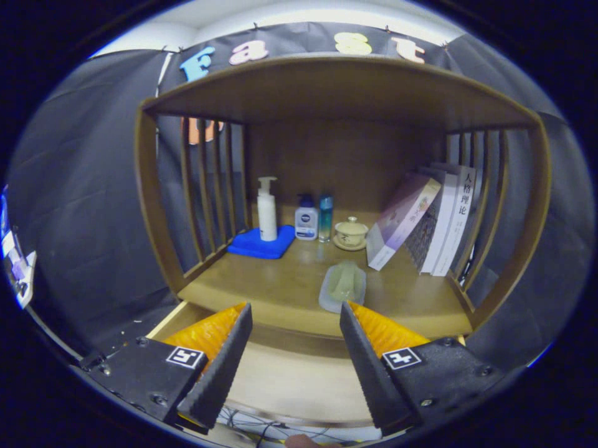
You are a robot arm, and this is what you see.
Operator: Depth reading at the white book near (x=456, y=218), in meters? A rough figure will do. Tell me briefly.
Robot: That's 0.30 m.
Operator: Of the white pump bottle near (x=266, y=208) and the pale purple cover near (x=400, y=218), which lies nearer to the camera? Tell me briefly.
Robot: The pale purple cover is the nearer one.
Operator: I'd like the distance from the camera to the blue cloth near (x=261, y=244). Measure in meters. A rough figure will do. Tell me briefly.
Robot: I'd estimate 0.47 m.
